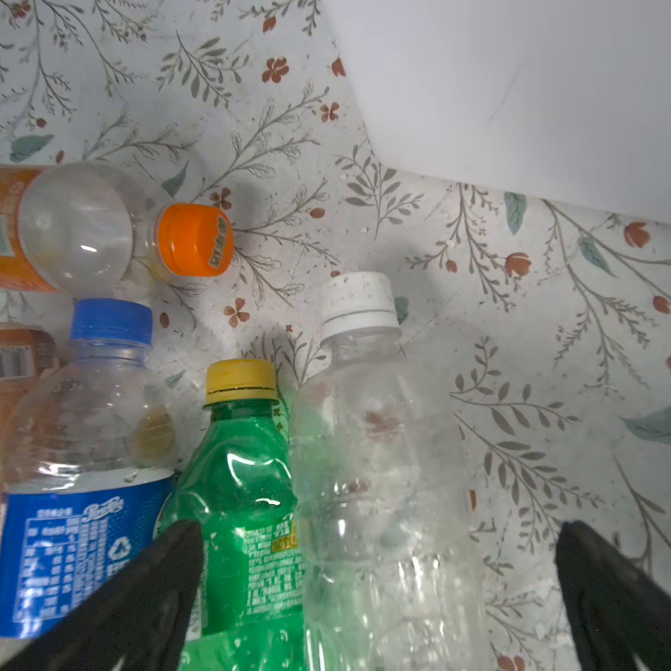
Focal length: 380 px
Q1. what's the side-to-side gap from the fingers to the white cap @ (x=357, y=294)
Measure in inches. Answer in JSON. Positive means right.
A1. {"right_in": -0.3}

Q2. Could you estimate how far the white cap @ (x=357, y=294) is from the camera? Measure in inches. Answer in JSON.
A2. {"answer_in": 5.6}

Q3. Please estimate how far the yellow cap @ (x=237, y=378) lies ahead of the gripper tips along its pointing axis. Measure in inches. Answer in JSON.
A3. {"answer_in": 2.9}

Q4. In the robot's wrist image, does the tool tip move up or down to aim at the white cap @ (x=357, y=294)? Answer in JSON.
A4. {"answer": "up"}

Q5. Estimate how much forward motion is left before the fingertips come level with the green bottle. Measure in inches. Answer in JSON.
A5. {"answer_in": 1.9}

